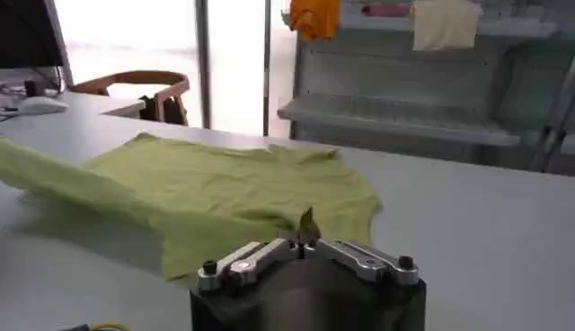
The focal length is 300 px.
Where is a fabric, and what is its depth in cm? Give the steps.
Pixel: (446, 17)
Opposite edges: (414, 25), (476, 25)
Size in the image = 476 - 414 = 62 px
Physical size ≈ 19.2 cm
Depth = focal length · physical size / size in the image = 300 · 19.2 / 62 = 92.9 cm
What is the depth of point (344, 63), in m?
1.46
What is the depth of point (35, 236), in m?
0.35
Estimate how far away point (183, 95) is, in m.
2.05
